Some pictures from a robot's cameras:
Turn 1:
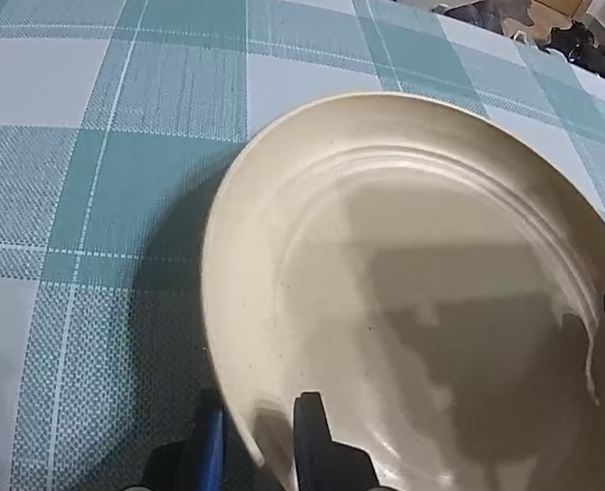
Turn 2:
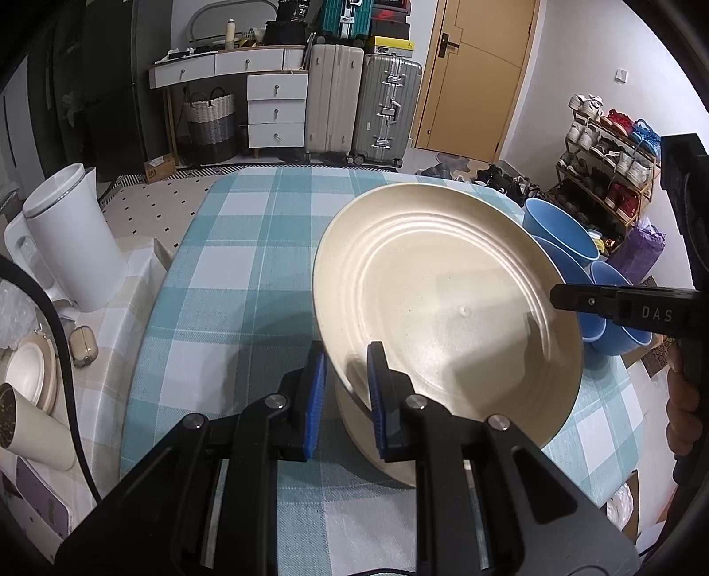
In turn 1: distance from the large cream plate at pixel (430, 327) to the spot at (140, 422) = 10.4 centimeters
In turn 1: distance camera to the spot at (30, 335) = 13.4 centimeters
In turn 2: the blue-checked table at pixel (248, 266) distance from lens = 32.6 centimeters
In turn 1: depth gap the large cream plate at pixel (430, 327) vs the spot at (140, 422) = 4.1 centimeters
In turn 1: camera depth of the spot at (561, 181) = 20.6 centimeters
